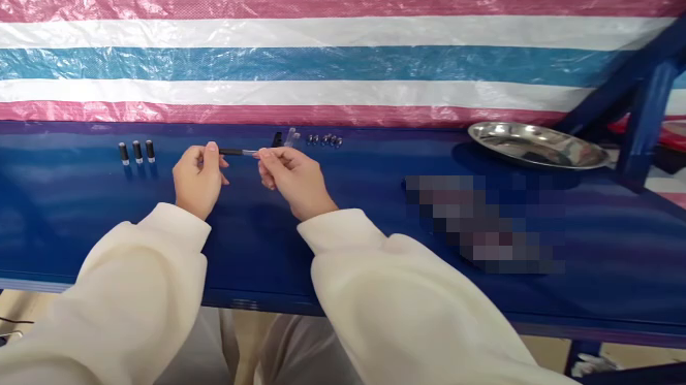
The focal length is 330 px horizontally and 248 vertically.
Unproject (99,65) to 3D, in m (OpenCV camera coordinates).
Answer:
(-0.370, -0.275, 0.417)

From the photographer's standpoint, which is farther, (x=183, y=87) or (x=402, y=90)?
(x=402, y=90)

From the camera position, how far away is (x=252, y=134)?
622mm

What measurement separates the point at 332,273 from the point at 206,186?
157mm

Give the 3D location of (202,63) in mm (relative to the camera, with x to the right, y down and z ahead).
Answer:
(-198, -274, 477)

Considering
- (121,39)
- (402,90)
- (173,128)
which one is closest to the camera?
(121,39)

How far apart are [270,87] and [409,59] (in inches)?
8.59

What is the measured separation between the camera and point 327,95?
0.603 m

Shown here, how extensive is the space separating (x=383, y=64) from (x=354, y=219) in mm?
374

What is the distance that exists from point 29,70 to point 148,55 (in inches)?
8.95

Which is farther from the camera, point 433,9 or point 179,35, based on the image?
point 433,9

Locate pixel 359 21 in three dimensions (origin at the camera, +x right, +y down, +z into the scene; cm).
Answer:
(3.5, -33.0, 51.2)

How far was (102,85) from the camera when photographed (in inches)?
17.64

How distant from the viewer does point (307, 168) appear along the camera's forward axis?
404 millimetres

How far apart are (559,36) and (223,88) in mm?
469

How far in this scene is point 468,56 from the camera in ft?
2.058

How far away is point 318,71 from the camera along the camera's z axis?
0.571m

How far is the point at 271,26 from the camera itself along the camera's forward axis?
1.538 feet

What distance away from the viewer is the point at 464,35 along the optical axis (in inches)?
23.09

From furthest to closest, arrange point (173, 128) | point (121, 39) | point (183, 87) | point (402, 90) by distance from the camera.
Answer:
1. point (402, 90)
2. point (173, 128)
3. point (183, 87)
4. point (121, 39)

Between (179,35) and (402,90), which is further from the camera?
(402,90)

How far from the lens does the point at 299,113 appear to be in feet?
2.030

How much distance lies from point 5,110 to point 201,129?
15.96 inches
